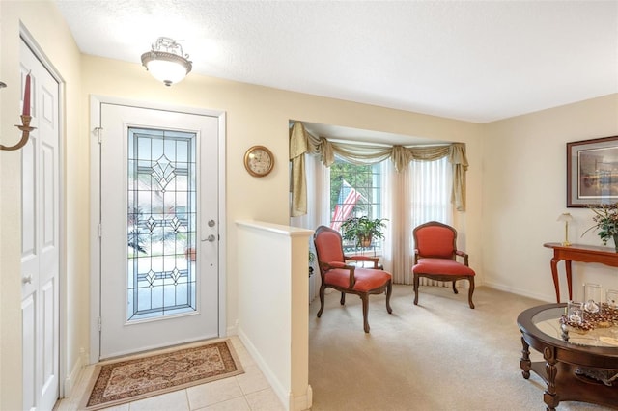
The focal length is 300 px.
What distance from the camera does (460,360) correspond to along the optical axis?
7.91 feet

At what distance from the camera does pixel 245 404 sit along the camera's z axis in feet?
6.20

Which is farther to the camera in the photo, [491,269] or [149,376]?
[491,269]

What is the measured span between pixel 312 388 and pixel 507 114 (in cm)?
412

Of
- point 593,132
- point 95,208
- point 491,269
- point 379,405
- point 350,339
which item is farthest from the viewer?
point 491,269

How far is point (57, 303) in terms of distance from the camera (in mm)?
1896

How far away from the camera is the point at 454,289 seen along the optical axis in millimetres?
4148

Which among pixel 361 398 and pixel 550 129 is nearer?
pixel 361 398

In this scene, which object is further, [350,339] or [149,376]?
[350,339]

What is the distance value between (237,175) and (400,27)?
1.81m

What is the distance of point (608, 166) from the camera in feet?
10.8

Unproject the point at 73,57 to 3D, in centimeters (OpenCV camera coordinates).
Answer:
(-169, -106, 214)

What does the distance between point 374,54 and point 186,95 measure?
1.66 m

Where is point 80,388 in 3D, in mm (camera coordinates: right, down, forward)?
(-1561, 1251, 2043)

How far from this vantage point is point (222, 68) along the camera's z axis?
2633 mm

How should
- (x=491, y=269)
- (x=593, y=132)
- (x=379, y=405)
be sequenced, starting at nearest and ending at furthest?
(x=379, y=405)
(x=593, y=132)
(x=491, y=269)

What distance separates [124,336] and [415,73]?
11.2ft

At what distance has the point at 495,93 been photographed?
323 centimetres

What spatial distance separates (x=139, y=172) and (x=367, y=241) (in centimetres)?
299

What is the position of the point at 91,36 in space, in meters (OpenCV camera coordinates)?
(-1.54, -1.20, 2.12)

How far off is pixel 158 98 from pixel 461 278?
3.71m

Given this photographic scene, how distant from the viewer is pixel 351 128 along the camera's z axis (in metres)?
3.56

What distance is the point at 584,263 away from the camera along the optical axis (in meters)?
3.47
